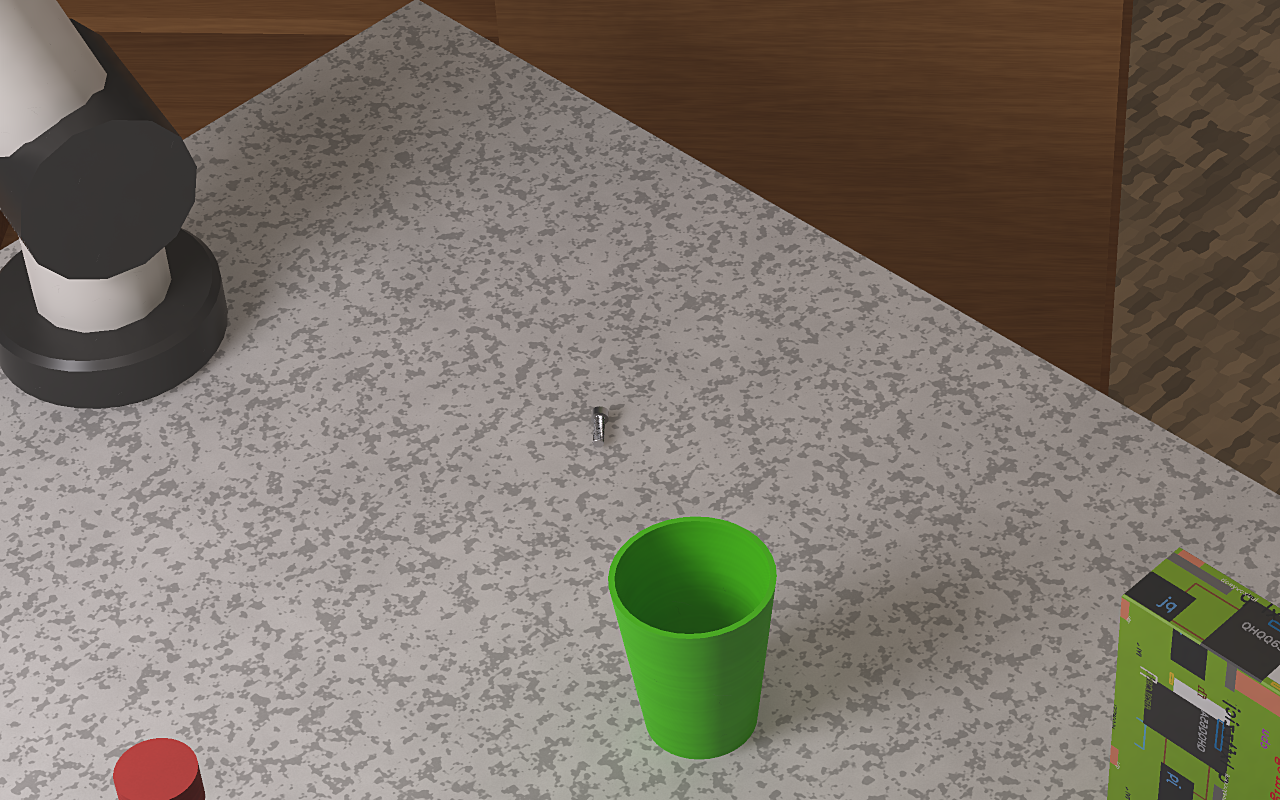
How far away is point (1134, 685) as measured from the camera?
4.440 ft

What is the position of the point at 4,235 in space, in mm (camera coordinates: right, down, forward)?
(-502, -130, 2469)

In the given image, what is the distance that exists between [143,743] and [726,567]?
426 millimetres

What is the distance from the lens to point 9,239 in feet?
8.091

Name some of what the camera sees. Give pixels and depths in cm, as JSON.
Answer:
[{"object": "bolt", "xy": [599, 424], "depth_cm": 164.3}]

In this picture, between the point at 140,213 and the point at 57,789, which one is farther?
the point at 140,213

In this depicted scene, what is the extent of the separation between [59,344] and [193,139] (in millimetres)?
225

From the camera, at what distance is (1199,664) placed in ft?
4.299

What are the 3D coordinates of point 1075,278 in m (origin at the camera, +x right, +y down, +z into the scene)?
(0.319, -0.089, 2.289)

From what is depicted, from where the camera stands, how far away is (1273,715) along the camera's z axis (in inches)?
50.82

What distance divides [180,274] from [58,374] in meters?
0.091

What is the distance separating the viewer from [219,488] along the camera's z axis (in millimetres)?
1635

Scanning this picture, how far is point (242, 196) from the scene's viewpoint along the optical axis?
181.2cm

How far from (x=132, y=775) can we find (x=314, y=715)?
41.9 cm

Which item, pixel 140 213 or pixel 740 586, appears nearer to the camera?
pixel 740 586

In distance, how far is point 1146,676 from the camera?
1343 mm

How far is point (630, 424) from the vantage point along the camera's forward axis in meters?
1.653

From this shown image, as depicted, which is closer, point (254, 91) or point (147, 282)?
point (147, 282)
